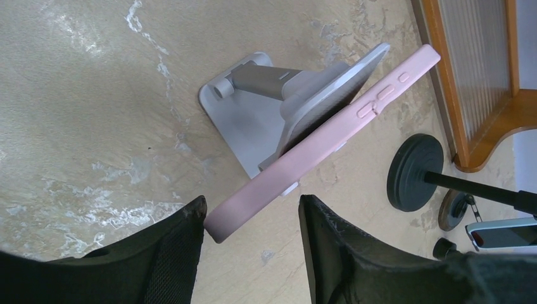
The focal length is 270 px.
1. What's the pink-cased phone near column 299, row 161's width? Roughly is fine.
1 cm
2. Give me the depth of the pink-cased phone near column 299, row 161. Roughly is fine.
11 cm
